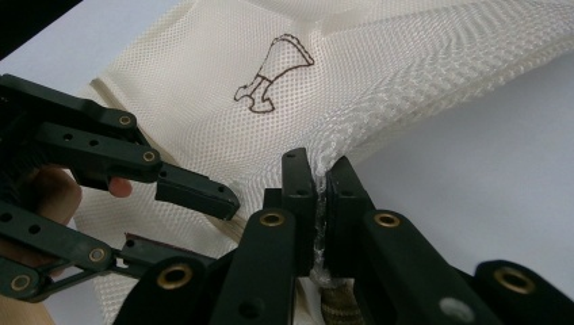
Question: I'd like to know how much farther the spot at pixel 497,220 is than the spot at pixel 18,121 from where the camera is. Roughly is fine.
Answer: 47 millimetres

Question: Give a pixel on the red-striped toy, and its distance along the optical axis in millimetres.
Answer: red-striped toy not visible

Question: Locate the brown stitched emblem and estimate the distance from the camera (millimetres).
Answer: 271,71, 256 millimetres

